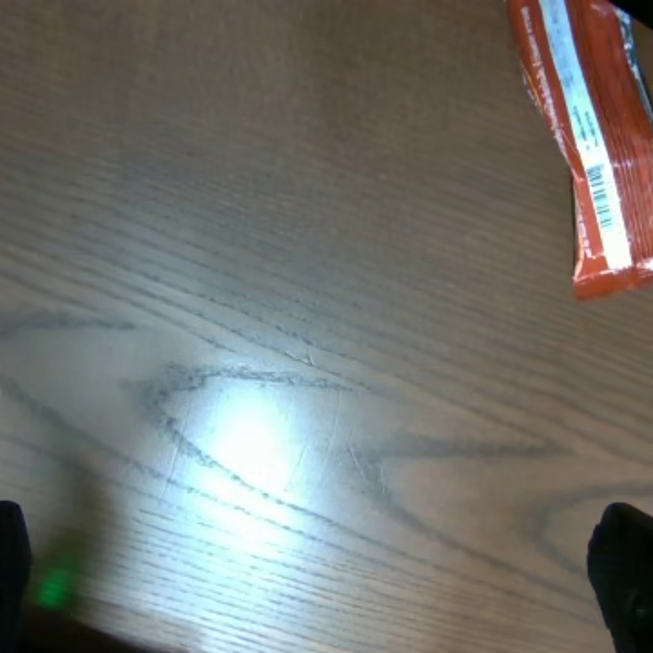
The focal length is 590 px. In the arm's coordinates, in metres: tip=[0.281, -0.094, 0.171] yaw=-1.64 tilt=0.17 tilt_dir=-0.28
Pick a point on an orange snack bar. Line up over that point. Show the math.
Orange snack bar: pixel (639, 251)
Spot straight below the gripper: (291, 287)
Offset right in the picture ≈ 0.151 m
Offset up in the picture ≈ 0.019 m
Picture right, in the arm's axes = (cos(yaw), sin(yaw)) = (cos(-1.64), sin(-1.64)) = (-0.069, -0.998)
Picture up, in the arm's axes = (-sin(yaw), cos(yaw)) = (0.998, -0.069)
Move = offset right × picture right + offset up × picture up = 0.151 × (-0.069, -0.998) + 0.019 × (0.998, -0.069) = (0.009, -0.152) m
Target = tip + move = (0.281, -0.094) + (0.009, -0.152) = (0.290, -0.246) m
Length of the move = √(0.009² + (-0.152)²) = 0.152 m
Already lined up (within 0.02 m)? 0.152 ≥ 0.02, so no
